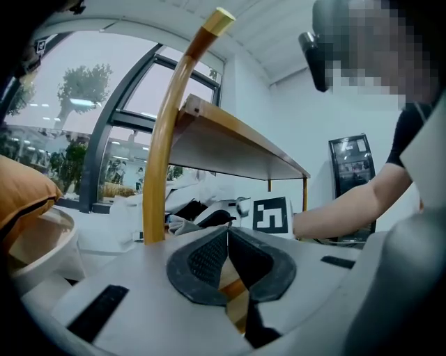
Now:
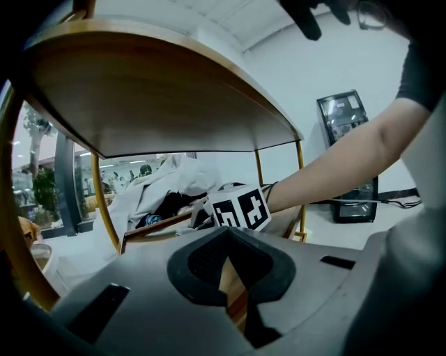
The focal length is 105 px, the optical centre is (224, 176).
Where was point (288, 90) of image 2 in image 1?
[305, 127]
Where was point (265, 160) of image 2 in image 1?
[275, 188]
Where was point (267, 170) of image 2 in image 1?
hidden
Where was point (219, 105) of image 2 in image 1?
[261, 160]
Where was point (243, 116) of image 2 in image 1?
[270, 164]
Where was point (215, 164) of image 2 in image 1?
[232, 185]
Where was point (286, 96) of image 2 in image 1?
[302, 132]
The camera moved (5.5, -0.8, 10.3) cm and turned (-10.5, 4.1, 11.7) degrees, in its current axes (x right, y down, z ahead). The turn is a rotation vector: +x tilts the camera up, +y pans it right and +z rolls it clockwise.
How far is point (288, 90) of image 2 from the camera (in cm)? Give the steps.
Match in image 1: (305, 127)
Lens distortion: too large to triangulate
Depth by eye ≈ 95.8 cm
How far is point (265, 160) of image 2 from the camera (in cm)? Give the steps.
Match in image 1: (275, 188)
Lens distortion: small
Corrected for the turn = (275, 188) rotated by (10.5, -4.1, -11.7) degrees = (266, 159)
Shift in x = 266 - 265 = 1 px, too small to triangulate
Depth by eye ≈ 122.9 cm
